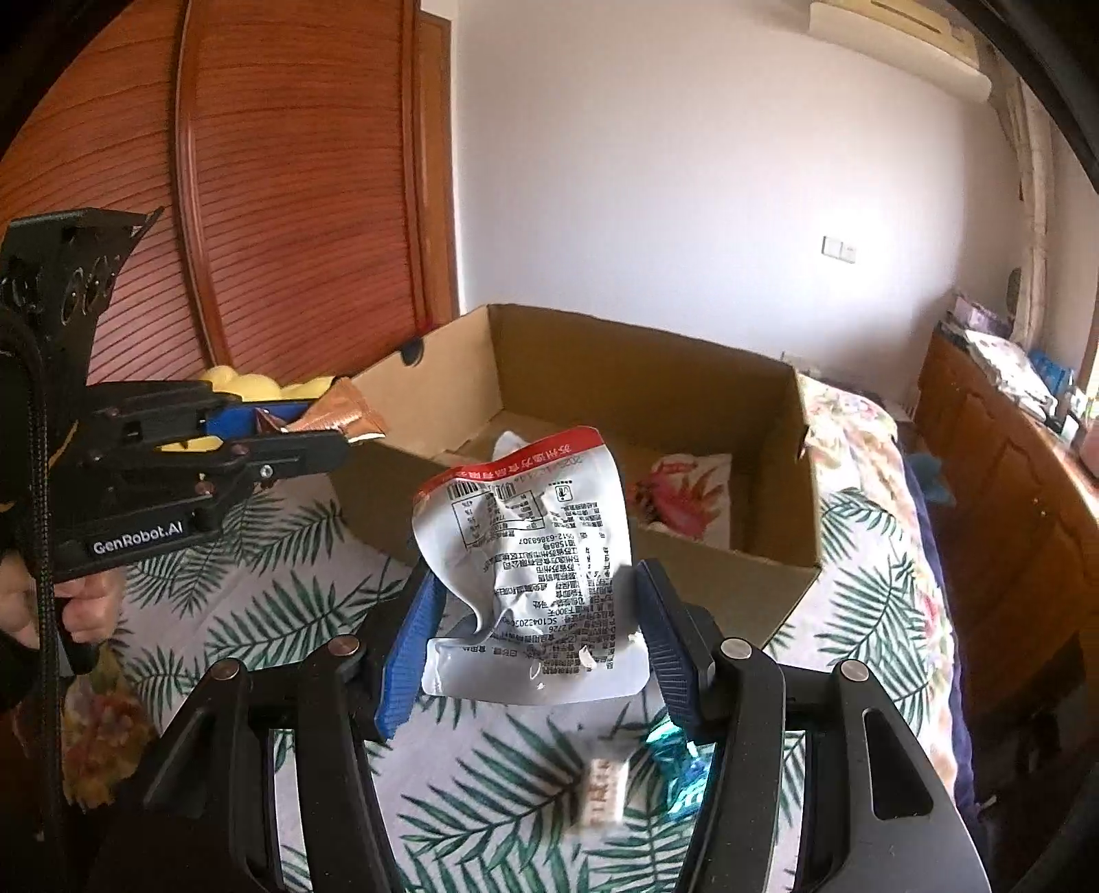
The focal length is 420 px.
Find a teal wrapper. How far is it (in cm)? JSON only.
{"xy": [685, 764], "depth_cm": 16.8}
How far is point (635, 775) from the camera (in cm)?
17.9
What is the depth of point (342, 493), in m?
0.282
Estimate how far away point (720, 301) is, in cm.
176.5
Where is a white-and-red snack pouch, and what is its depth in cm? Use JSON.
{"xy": [524, 534], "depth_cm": 11.1}
